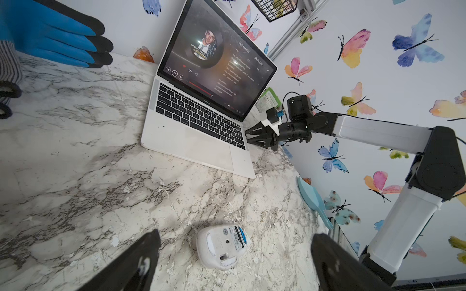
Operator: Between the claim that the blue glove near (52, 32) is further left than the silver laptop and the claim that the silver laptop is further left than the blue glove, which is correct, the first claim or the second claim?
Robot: the first claim
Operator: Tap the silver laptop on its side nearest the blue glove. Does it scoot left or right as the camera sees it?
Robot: right
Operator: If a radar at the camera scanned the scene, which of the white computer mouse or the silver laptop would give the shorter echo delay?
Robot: the white computer mouse
